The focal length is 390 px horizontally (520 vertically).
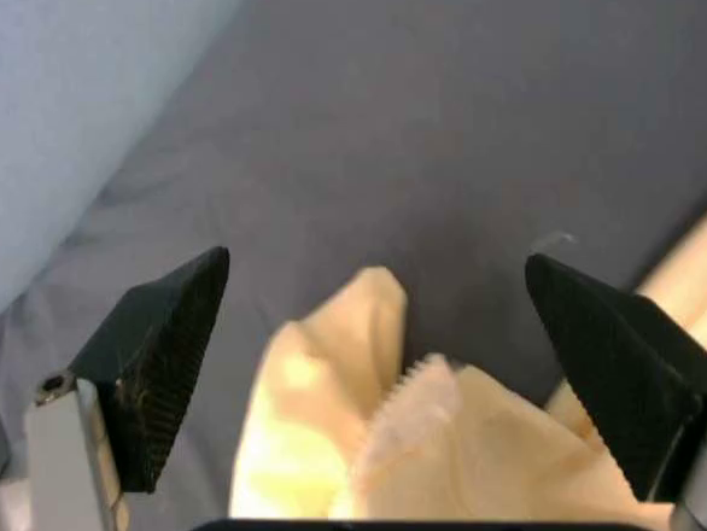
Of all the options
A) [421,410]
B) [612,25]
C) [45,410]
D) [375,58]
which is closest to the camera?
[45,410]

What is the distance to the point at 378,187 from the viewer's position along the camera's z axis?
0.220 m

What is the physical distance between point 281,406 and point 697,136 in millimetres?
195

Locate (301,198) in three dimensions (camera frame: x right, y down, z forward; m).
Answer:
(-0.032, -0.031, 0.241)

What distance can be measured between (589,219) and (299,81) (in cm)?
18.6

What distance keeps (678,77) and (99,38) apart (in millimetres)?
375

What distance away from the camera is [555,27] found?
0.666ft

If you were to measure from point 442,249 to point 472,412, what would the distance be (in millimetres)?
64

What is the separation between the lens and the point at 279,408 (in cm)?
17.0

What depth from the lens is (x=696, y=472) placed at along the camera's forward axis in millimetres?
73

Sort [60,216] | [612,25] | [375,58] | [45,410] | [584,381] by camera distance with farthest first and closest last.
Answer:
[60,216]
[375,58]
[612,25]
[584,381]
[45,410]

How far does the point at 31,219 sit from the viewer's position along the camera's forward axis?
35.3 cm

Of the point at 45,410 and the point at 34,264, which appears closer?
the point at 45,410

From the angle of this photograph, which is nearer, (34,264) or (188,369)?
(188,369)

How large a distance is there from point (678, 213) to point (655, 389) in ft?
0.384

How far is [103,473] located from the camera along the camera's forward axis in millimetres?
71

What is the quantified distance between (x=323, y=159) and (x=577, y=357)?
0.172m

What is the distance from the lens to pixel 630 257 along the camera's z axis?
16.6 cm

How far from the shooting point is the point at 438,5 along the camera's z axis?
0.774 ft

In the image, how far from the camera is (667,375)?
7.6cm

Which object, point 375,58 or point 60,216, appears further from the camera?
point 60,216

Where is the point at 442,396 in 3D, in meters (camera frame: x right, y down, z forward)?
(0.033, 0.037, 0.147)

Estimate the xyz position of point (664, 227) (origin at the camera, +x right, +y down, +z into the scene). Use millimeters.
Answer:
(128, -12, 163)
